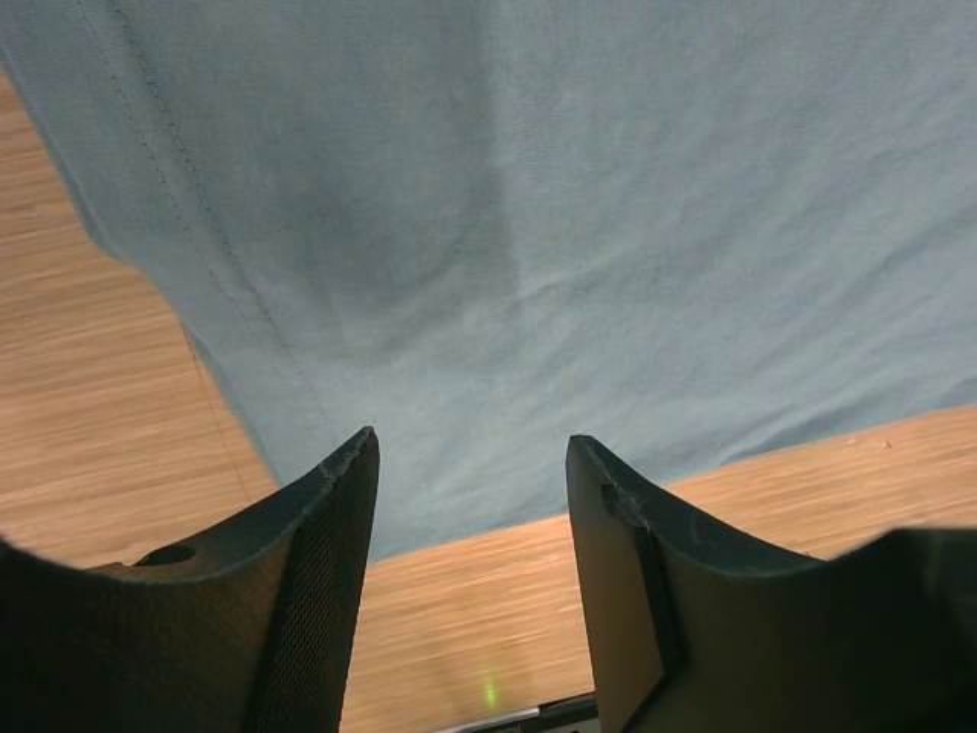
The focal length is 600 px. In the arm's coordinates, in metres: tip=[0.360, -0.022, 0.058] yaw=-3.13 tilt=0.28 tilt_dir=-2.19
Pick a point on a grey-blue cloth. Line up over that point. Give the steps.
Grey-blue cloth: pixel (486, 229)
Going straight down, the gripper lands at: (452, 339)
Offset right in the picture ≈ 0.010 m
Offset up in the picture ≈ 0.036 m
Picture right, in the arm's axes = (cos(yaw), sin(yaw)) = (cos(-3.13), sin(-3.13)) = (-1.000, -0.012)
Picture up, in the arm's axes = (-sin(yaw), cos(yaw)) = (0.012, -1.000)
Move = offset right × picture right + offset up × picture up = 0.010 × (-1.000, -0.012) + 0.036 × (0.012, -1.000) = (-0.010, -0.036) m
Goal = tip + move = (0.360, -0.022) + (-0.010, -0.036) = (0.350, -0.058) m
Distance to move = √((-0.010)² + (-0.036)²) = 0.037 m
Already lined up (within 0.02 m)? 0.037 ≥ 0.02, so no
